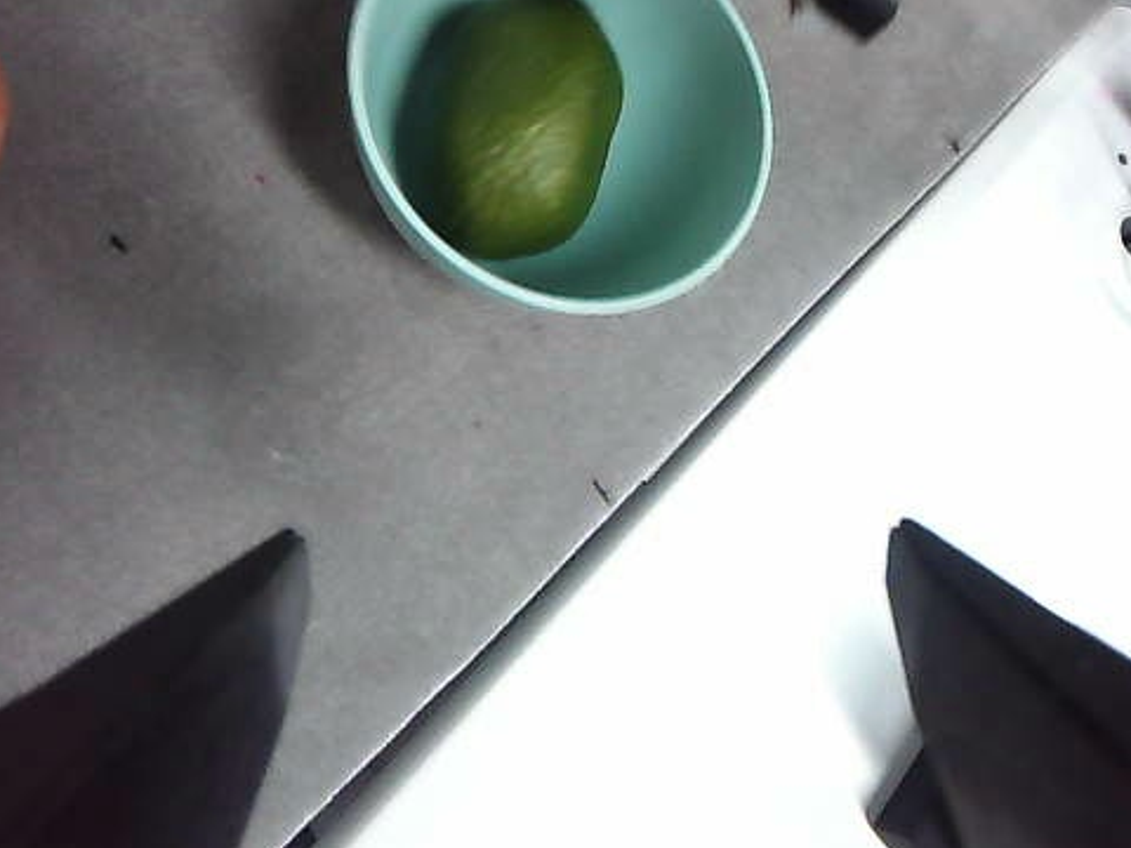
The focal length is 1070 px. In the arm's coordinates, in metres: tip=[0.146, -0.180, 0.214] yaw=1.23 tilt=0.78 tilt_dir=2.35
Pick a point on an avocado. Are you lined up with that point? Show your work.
Avocado: pixel (517, 121)
Spot straight below the gripper: (324, 621)
Offset right in the picture ~ 0.033 m
Offset up in the picture ~ 0.132 m
Picture right, in the arm's axes = (cos(yaw), sin(yaw)) = (cos(1.23), sin(1.23)) = (0.334, 0.942)
Picture up, in the arm's axes = (-sin(yaw), cos(yaw)) = (-0.942, 0.334)
Move = offset right * picture right + offset up * picture up = 0.033 * (0.334, 0.942) + 0.132 * (-0.942, 0.334) = (-0.113, 0.075) m
New position = tip + move = (0.146, -0.180) + (-0.113, 0.075) = (0.033, -0.105) m
Length of the move = sqrt((-0.113)**2 + 0.075**2) = 0.136 m
Lined up (within 0.02 m)? 0.136 >= 0.02, so no
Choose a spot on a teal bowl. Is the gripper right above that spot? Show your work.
Teal bowl: pixel (715, 203)
Spot straight below the gripper: (324, 621)
Offset right in the picture ~ 0.099 m
Offset up in the picture ~ 0.120 m
Picture right, in the arm's axes = (cos(yaw), sin(yaw)) = (cos(1.23), sin(1.23)) = (0.334, 0.942)
Picture up, in the arm's axes = (-sin(yaw), cos(yaw)) = (-0.942, 0.334)
Move = offset right * picture right + offset up * picture up = 0.099 * (0.334, 0.942) + 0.120 * (-0.942, 0.334) = (-0.080, 0.133) m
New position = tip + move = (0.146, -0.180) + (-0.080, 0.133) = (0.066, -0.047) m
Length of the move = sqrt((-0.080)**2 + 0.133**2) = 0.155 m
Lined up (within 0.02 m)? 0.155 >= 0.02, so no
